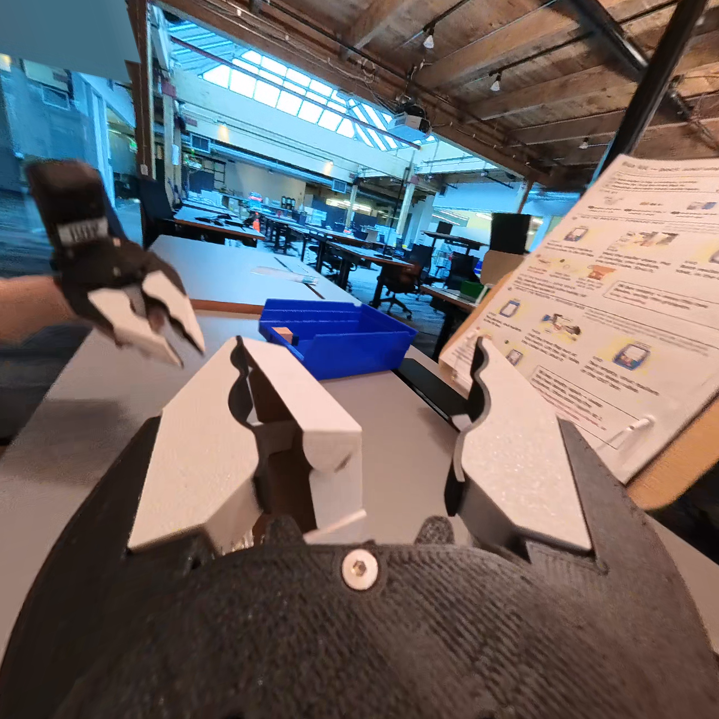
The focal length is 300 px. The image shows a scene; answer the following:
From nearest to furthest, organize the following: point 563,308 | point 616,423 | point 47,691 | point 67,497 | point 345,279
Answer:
point 47,691 → point 67,497 → point 616,423 → point 563,308 → point 345,279

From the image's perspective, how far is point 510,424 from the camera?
82 millimetres

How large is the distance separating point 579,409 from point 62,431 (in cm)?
60.4

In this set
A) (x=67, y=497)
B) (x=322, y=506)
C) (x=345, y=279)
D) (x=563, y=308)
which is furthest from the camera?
(x=345, y=279)

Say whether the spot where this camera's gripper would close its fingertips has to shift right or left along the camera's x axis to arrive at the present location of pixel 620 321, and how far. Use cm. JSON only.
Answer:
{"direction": "right", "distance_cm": 32.4}

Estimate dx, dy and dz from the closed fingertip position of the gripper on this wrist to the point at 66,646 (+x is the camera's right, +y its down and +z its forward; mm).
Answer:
(-43, 57, -108)

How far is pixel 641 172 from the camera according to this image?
465mm

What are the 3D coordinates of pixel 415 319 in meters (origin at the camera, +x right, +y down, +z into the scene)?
(0.808, -0.574, 4.383)

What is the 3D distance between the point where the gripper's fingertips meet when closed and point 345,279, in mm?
4416

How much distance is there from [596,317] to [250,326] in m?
0.70

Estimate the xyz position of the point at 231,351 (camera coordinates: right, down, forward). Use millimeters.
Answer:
(-48, -3, 113)

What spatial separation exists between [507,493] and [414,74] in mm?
6480

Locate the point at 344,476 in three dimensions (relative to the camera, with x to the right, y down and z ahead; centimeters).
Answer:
(-1.2, 9.2, 23.9)

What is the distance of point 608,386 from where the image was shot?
35.4 centimetres

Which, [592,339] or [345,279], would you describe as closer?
[592,339]

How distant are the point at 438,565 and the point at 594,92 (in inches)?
226.43

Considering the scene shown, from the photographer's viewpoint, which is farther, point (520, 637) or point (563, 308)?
point (563, 308)

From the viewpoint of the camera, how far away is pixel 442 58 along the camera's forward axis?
168.56 inches

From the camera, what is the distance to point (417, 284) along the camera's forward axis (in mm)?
4214

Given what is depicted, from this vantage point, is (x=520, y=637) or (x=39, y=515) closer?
(x=520, y=637)

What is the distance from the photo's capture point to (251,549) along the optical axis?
5.2 cm

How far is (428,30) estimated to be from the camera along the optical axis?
145.65 inches

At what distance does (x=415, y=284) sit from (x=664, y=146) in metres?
4.88

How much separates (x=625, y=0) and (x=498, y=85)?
6.653 feet

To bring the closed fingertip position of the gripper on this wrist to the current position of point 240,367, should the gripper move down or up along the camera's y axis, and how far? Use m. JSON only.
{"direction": "down", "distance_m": 0.017}

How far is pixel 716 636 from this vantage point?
0.981ft

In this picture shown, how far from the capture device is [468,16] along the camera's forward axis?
343.1 centimetres
